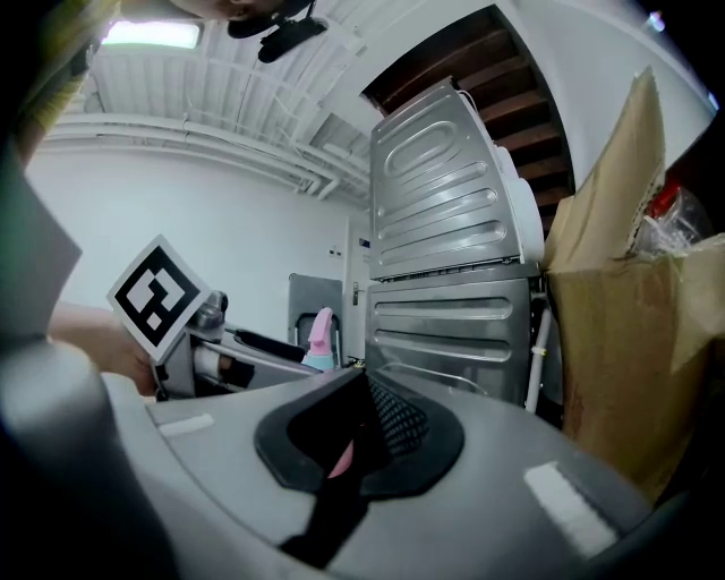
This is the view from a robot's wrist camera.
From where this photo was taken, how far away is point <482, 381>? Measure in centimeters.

The depth at point <482, 381> is 31.0 cm.

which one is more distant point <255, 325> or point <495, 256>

Looking at point <255, 325> and point <495, 256>, the one further back is point <255, 325>.

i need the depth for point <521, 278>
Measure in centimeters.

From the viewpoint of this photo, point <521, 278> is 28.0 cm away.

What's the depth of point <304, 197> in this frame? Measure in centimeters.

From where the picture was taken, point <304, 197> is about 190.6 cm away.

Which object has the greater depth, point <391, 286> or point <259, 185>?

Looking at point <391, 286> and point <259, 185>, the one further back is point <259, 185>.

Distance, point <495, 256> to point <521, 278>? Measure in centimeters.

The straight-line distance between point <495, 256> and point <521, 278> is 7.4 cm.

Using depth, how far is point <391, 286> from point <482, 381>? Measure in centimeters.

Taking depth into account, point <391, 286> and point <482, 381> are 36.5 cm apart.

